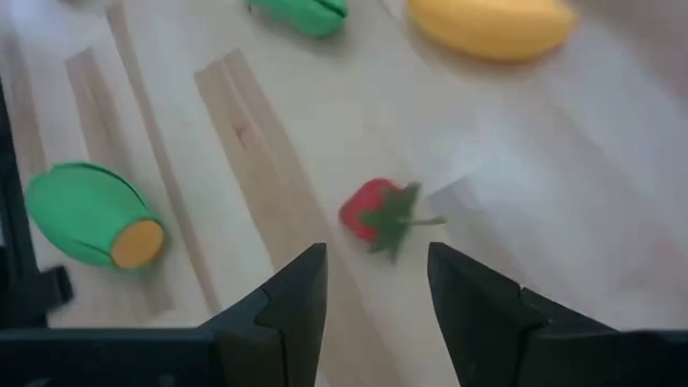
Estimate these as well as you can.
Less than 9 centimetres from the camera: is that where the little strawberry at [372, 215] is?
no
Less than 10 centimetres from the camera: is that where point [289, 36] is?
no
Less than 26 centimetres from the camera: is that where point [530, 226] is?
yes
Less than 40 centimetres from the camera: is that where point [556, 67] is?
yes
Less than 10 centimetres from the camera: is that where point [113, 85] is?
no
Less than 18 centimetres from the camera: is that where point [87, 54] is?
no
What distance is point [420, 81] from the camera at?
That's 20.7 centimetres.
